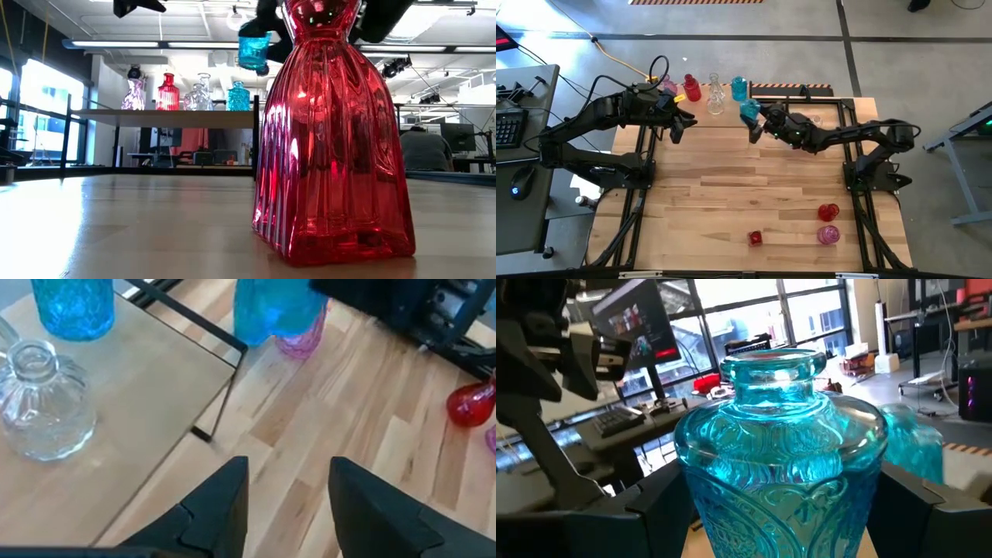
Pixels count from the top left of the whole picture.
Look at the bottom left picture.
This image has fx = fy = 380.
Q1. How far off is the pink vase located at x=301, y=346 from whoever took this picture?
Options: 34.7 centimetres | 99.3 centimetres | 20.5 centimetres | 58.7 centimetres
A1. 58.7 centimetres

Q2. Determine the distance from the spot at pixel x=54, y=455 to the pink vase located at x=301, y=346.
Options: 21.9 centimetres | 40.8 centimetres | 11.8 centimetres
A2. 40.8 centimetres

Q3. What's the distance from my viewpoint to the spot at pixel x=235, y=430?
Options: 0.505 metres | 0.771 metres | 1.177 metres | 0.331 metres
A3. 0.505 metres

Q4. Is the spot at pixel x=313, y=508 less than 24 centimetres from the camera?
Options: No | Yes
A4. No

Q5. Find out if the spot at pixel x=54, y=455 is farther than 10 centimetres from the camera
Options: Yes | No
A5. Yes

